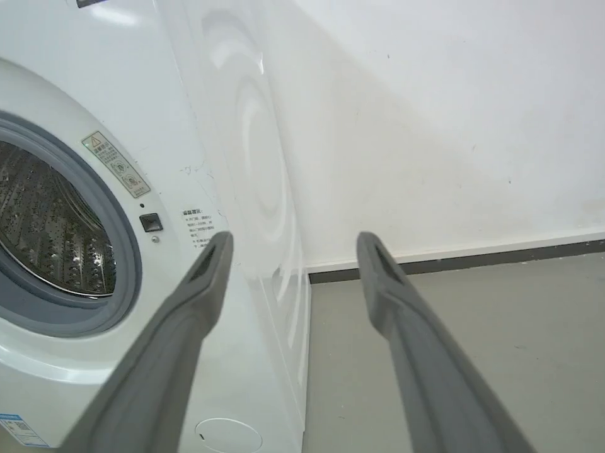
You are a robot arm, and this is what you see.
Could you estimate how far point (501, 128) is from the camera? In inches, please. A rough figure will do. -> It's 30 in away.
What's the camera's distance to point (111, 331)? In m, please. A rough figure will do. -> 0.45 m, roughly.
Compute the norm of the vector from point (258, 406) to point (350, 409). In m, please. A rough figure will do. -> Best guess: 0.24 m.
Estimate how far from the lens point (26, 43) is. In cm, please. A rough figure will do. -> Somewhere near 26 cm.
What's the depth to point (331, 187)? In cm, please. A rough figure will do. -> 85 cm, roughly.
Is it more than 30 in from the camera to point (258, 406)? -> no
